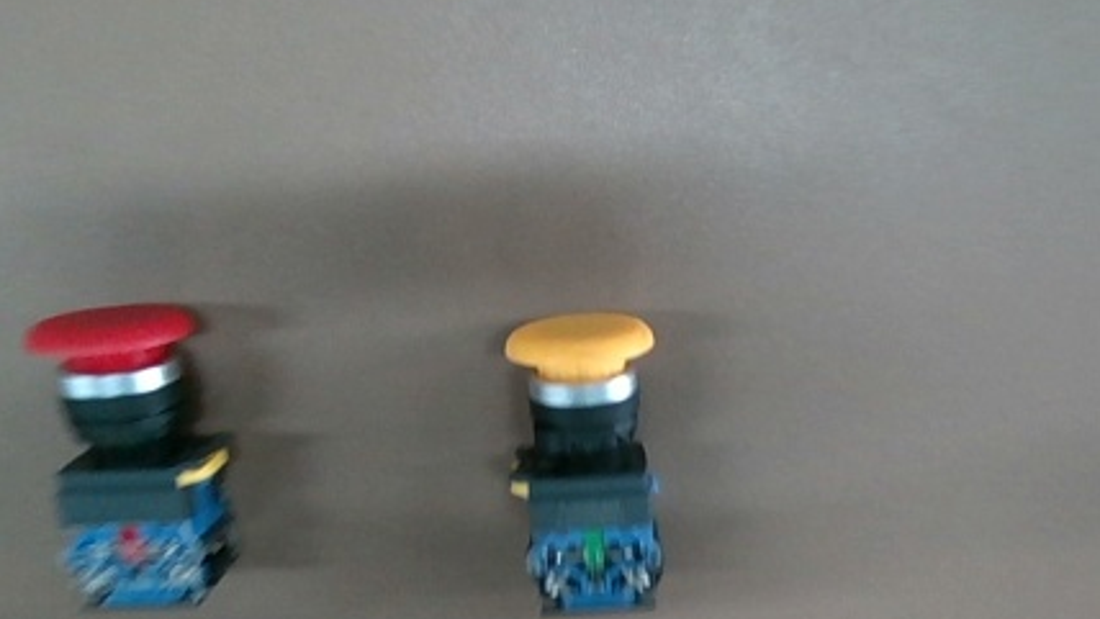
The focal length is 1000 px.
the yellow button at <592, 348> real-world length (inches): 1.5
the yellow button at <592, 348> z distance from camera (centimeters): 26.0
